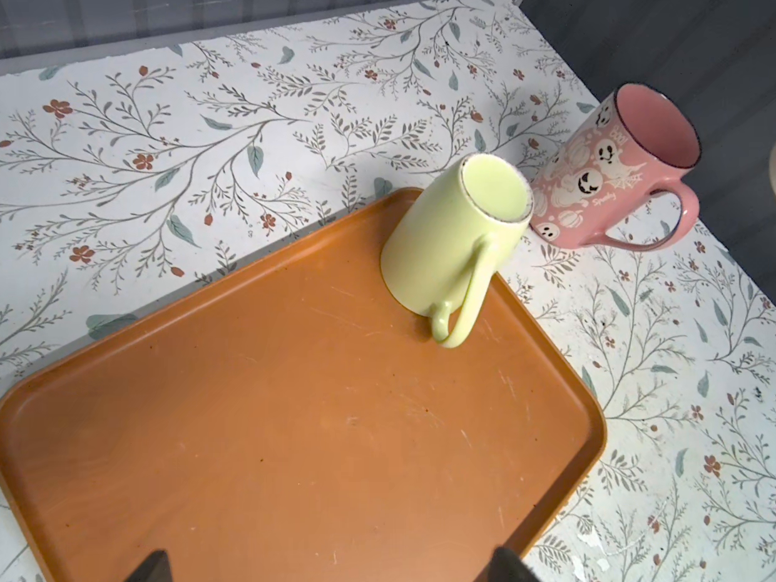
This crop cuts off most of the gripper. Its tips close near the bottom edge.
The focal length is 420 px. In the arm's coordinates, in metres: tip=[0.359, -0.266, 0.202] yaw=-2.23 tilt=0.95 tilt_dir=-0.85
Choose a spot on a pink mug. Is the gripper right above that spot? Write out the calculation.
Pink mug: pixel (626, 156)
Spot straight below the gripper: (250, 558)
Error right in the image ≈ 0.263 m
Error up in the image ≈ 0.267 m
Image right, in the arm's axes = (cos(yaw), sin(yaw)) = (cos(-2.23), sin(-2.23)) = (-0.612, -0.790)
Image up, in the arm's axes = (-sin(yaw), cos(yaw)) = (0.790, -0.612)
Move = error right × image right + error up × image up = 0.263 × (-0.612, -0.790) + 0.267 × (0.790, -0.612) = (0.050, -0.371) m
New position = tip + move = (0.359, -0.266) + (0.050, -0.371) = (0.409, -0.637) m
Length of the move = √(0.050² + (-0.371)²) = 0.374 m
Lined up (within 0.02 m)? 0.374 ≥ 0.02, so no
